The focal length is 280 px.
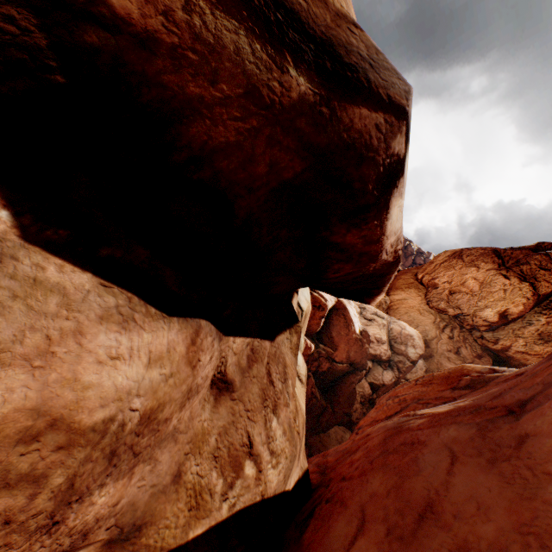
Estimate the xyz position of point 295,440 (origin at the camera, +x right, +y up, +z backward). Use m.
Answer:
(0.31, -2.66, -4.47)

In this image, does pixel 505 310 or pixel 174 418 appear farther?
pixel 505 310

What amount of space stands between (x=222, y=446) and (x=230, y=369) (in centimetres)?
91

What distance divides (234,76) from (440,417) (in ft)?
20.2

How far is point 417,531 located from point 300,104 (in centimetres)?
399

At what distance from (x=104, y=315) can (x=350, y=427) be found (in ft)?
106

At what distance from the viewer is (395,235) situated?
3359 millimetres

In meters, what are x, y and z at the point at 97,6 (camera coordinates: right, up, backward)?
(-0.89, 1.35, -1.38)

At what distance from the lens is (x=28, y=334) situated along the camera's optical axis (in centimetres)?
154

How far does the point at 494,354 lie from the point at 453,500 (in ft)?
141

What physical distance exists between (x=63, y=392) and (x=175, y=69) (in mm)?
2036

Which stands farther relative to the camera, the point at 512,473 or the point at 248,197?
the point at 512,473

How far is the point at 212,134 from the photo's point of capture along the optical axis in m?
1.95

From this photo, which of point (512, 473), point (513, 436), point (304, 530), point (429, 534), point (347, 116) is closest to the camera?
point (347, 116)

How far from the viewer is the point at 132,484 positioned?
229cm

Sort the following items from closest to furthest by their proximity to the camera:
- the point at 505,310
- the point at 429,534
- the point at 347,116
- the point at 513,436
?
the point at 347,116, the point at 429,534, the point at 513,436, the point at 505,310

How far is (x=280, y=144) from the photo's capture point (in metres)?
2.21

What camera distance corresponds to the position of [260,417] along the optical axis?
3.95 meters

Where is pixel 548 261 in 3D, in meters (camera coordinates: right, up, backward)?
(30.10, 1.57, -30.53)

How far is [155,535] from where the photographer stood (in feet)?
8.12

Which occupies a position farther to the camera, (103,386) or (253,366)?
(253,366)

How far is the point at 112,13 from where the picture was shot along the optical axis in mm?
1420

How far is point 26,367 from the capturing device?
59.4 inches
